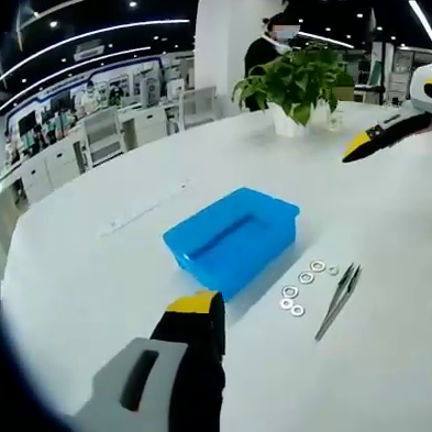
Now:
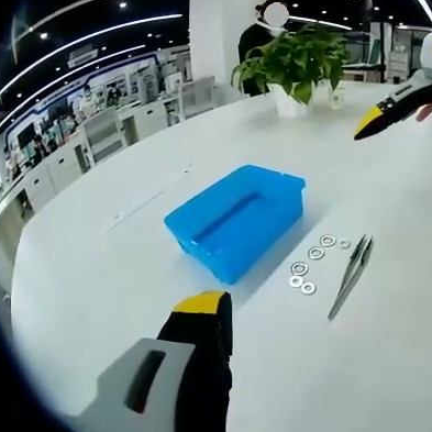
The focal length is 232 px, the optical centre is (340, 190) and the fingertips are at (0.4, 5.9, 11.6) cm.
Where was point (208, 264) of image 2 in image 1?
[203, 281]
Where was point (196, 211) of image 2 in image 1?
[193, 230]
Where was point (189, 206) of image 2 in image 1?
[187, 224]
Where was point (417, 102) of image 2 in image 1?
[404, 131]
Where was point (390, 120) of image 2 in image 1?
[377, 146]
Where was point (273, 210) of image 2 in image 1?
[266, 234]
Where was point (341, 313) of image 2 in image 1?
[328, 335]
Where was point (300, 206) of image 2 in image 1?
[293, 232]
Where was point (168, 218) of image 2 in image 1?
[166, 234]
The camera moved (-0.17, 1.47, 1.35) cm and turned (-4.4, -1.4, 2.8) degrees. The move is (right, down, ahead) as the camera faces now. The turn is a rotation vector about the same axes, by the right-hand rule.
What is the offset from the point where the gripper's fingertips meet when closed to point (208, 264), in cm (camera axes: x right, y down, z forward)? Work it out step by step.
Match in image 1: (203, 281)
Lens distortion: too large to triangulate
Estimated depth ≈ 20.1 cm
Right of the camera ≈ -13.6 cm
Down from the camera ≈ 7.5 cm
Offset = (right, down, depth) − fingertips = (-13.6, 7.5, 20.1) − (0.4, 5.9, 11.6) = (-14.0, 1.6, 8.5) cm
Between the fingers? no
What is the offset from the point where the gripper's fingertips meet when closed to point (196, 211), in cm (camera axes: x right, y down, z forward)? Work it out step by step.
Match in image 1: (193, 230)
Lens distortion: too large to triangulate
Estimated depth ≈ 27.3 cm
Right of the camera ≈ -19.8 cm
Down from the camera ≈ 2.9 cm
Offset = (right, down, depth) − fingertips = (-19.8, 2.9, 27.3) − (0.4, 5.9, 11.6) = (-20.2, -3.0, 15.7) cm
Between the fingers? no
